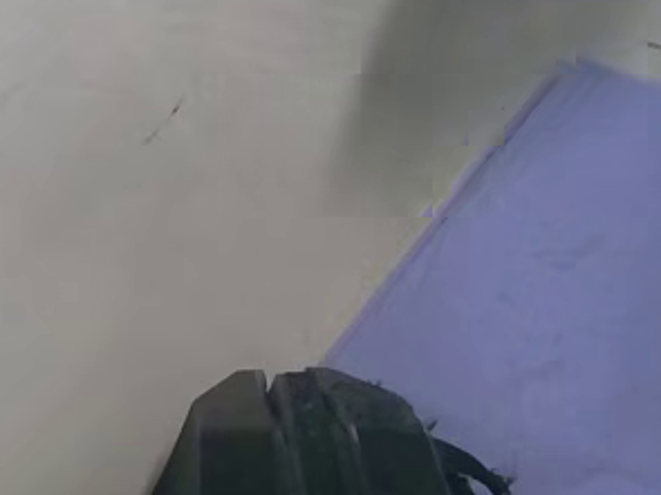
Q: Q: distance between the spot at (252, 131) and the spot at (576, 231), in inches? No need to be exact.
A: 2
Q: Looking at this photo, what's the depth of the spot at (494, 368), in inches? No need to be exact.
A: 4
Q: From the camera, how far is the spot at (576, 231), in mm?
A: 120
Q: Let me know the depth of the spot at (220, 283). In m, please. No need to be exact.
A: 0.11
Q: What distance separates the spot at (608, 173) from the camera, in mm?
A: 126
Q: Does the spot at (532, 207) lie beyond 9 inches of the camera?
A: no
